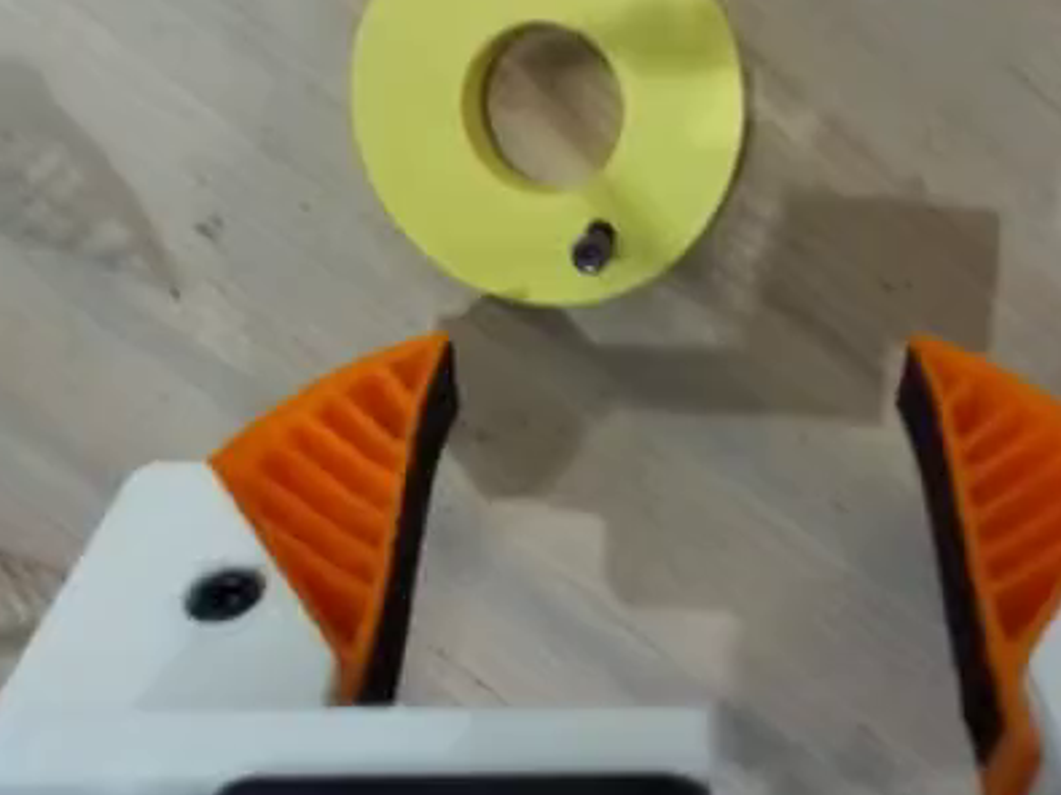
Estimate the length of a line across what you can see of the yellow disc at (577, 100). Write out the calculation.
Physical size: about 9.1 cm
Edges: (350, 100), (745, 100)
Size in pixels = 745 - 350 = 395 px
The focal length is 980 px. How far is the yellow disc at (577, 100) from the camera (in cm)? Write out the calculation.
Distance = focal length * physical size / size in pixels = 980 * 9.1 / 395 = 22.6 cm
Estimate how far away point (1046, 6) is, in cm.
22.0
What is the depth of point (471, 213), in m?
0.23
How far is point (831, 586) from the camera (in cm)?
26.1
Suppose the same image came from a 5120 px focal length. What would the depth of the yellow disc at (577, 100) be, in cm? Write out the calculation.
Distance = focal length * physical size / size in pixels = 5120 * 9.1 / 395 = 118.0 cm
